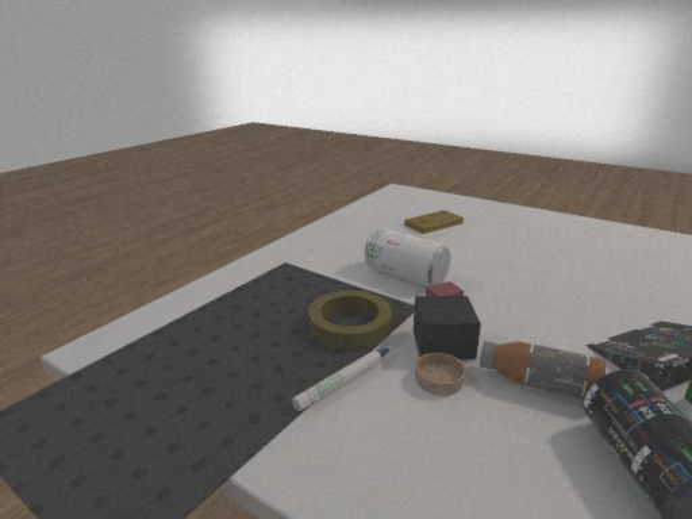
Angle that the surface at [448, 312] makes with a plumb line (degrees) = 90
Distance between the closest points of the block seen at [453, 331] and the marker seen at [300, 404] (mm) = 32
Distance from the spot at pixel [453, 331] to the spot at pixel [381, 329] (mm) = 89
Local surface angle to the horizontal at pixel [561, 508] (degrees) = 0
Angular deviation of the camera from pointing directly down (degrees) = 65
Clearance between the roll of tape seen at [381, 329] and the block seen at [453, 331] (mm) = 29
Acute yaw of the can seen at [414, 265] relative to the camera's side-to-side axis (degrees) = 38
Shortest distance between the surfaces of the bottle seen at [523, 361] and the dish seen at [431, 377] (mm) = 17
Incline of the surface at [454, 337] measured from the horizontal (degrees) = 90
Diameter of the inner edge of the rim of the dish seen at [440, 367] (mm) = 51
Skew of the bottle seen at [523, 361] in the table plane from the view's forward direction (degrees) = 66
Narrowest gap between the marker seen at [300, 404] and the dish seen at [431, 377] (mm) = 40
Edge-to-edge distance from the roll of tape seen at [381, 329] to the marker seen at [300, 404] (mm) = 20
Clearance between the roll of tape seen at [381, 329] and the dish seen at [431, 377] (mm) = 65
